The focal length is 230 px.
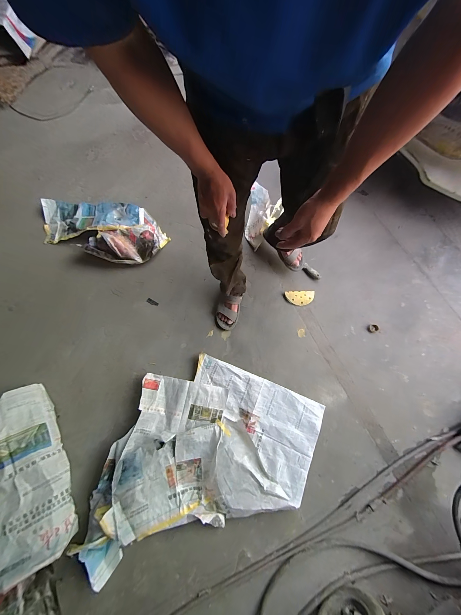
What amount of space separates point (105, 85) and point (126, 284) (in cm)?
153.4

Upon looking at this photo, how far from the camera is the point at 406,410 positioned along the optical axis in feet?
3.00

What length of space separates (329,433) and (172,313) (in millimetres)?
815

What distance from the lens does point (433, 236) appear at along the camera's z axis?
116.6 centimetres

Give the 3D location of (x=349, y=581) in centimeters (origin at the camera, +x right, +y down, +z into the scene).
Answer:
(39.2, 90.2, 74.2)

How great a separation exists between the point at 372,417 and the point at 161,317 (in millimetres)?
975

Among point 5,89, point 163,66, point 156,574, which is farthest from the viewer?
point 5,89

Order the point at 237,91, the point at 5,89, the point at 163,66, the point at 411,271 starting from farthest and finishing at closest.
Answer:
1. the point at 5,89
2. the point at 411,271
3. the point at 163,66
4. the point at 237,91

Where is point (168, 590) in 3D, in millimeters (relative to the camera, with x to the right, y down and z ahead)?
(-199, 913, 728)

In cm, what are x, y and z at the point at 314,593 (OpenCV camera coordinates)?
(27.6, 93.3, 73.6)

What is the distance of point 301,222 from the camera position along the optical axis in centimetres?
43.5

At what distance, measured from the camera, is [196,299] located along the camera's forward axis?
1062 millimetres

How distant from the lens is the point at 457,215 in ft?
3.96

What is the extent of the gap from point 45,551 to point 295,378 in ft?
3.12

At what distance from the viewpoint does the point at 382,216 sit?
1.20 m

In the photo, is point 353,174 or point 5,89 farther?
point 5,89

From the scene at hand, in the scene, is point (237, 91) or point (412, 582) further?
point (412, 582)

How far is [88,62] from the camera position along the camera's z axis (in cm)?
160.0

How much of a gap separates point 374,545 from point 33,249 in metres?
2.17

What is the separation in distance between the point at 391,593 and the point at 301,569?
0.989 ft

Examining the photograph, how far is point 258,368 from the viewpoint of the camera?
0.96m

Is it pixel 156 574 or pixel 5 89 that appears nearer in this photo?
pixel 156 574

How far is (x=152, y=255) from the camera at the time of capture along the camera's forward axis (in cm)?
109.1
